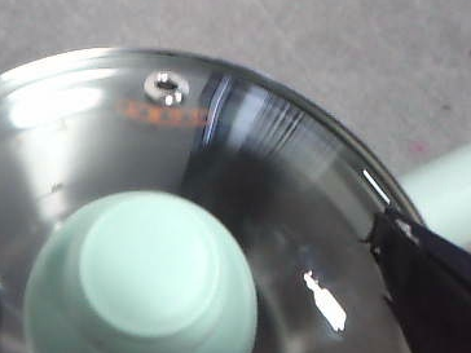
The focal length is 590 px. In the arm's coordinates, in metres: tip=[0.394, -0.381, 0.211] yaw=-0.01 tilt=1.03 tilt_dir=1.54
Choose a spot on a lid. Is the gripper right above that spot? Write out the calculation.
Lid: at (73, 128)
Where the gripper would land: (174, 230)
Error right in the picture ≈ -0.028 m
Error up in the picture ≈ 0.044 m
Picture right, in the arm's axes = (cos(yaw), sin(yaw)) = (cos(-0.01), sin(-0.01)) = (1.000, -0.010)
Picture up, in the arm's axes = (-sin(yaw), cos(yaw)) = (0.010, 1.000)
Move = error right * picture right + error up * picture up = -0.028 * (1.000, -0.010) + 0.044 * (0.010, 1.000) = (-0.028, 0.044) m
Target = tip + move = (0.394, -0.381) + (-0.028, 0.044) = (0.366, -0.337) m
Distance to move = sqrt((-0.028)^2 + 0.044^2) = 0.052 m
Lined up (within 0.02 m)? 0.052 >= 0.02, so no
